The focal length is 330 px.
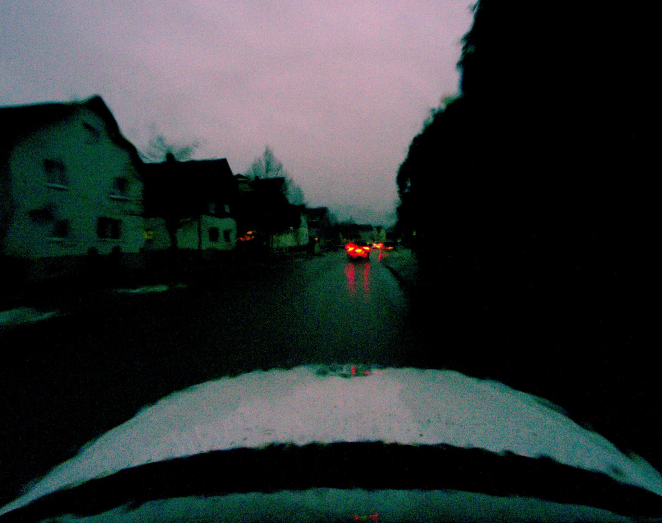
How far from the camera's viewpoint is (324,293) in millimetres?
9938

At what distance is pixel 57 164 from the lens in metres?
17.2

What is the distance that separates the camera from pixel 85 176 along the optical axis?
18676 millimetres

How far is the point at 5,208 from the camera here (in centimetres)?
1510

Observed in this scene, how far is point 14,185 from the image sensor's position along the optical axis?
15124 millimetres

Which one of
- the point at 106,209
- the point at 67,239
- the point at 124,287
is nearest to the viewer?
the point at 124,287

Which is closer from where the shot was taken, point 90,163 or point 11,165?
point 11,165

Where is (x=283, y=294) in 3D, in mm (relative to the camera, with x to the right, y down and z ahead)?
(-1384, 943, 9867)

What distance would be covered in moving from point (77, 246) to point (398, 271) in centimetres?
1709

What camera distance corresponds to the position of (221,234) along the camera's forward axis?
35.0 metres

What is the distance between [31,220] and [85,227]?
9.41 ft

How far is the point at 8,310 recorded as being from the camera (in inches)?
283

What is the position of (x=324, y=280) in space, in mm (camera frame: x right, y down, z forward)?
(-243, 729, 12988)

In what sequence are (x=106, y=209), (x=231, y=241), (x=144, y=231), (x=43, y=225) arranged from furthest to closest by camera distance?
(x=231, y=241) > (x=144, y=231) > (x=106, y=209) > (x=43, y=225)

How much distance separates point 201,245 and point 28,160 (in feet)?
52.5

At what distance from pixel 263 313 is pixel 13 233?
599 inches

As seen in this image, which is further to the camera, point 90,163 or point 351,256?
point 351,256

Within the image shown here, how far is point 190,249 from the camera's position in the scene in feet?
96.1

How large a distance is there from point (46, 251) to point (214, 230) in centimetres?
1806

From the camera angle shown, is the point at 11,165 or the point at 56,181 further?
the point at 56,181

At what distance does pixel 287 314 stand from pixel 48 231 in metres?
16.8

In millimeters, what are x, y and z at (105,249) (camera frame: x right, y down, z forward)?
(-13408, -739, 20154)

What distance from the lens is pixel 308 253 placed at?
4462 centimetres
